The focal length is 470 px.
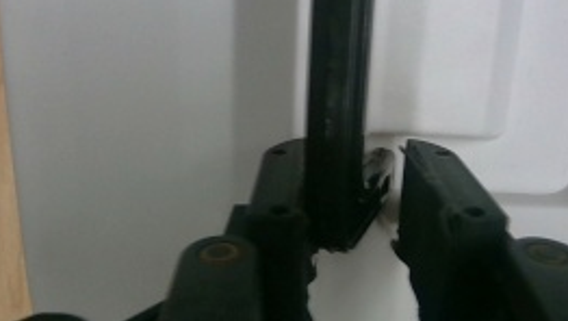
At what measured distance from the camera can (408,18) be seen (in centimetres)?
13.5

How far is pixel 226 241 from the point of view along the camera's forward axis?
3.02 inches

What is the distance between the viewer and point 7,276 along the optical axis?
281 mm

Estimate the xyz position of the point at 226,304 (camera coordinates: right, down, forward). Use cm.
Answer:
(-0.8, 1.9, 6.3)

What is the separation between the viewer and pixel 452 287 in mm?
76

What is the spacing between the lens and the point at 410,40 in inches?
5.37

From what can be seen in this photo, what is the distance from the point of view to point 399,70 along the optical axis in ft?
0.426

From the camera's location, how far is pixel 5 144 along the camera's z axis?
0.862ft

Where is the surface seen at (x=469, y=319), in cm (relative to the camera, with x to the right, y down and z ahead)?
(3.2, 2.7, 7.8)

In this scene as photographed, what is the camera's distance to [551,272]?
66 mm

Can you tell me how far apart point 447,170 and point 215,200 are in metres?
0.076

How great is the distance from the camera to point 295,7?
138mm

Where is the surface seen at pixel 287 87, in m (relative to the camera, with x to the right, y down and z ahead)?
(0.001, -0.022, 0.143)
